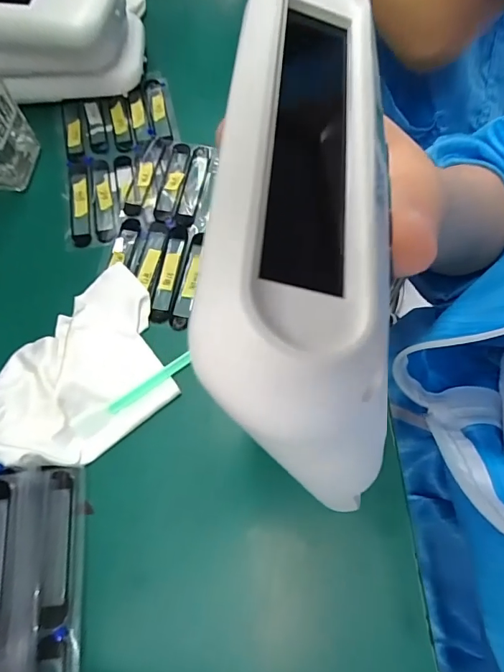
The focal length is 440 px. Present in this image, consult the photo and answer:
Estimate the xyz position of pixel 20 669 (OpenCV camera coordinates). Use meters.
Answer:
(-0.111, 0.160, 0.210)

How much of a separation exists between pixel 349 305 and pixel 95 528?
10.50 inches

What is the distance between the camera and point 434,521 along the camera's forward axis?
308 mm

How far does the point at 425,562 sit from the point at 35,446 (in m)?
0.28

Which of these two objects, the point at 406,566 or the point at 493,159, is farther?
the point at 493,159

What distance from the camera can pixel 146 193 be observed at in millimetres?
351

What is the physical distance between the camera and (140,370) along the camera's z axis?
29.9cm

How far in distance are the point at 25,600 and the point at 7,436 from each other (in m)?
0.09

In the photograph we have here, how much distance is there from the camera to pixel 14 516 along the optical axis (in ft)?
0.77

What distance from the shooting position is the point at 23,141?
0.36 metres

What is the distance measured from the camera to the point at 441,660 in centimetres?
29.5

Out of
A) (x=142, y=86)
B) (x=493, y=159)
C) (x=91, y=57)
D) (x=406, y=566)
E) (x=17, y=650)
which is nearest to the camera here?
(x=17, y=650)

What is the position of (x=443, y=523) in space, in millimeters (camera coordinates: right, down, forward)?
(133, 130, 303)

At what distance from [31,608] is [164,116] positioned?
366 mm

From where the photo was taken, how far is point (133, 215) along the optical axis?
345 mm

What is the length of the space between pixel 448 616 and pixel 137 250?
339 millimetres

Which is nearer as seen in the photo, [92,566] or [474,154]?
[92,566]

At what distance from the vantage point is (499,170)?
11.19 inches

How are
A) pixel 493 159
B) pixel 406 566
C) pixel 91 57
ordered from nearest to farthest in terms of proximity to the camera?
pixel 406 566, pixel 493 159, pixel 91 57

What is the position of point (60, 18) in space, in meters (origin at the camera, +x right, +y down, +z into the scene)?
(-0.135, -0.223, 0.308)

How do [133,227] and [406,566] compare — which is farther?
[133,227]

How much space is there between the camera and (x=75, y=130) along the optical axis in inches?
14.81

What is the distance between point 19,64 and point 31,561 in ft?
1.16
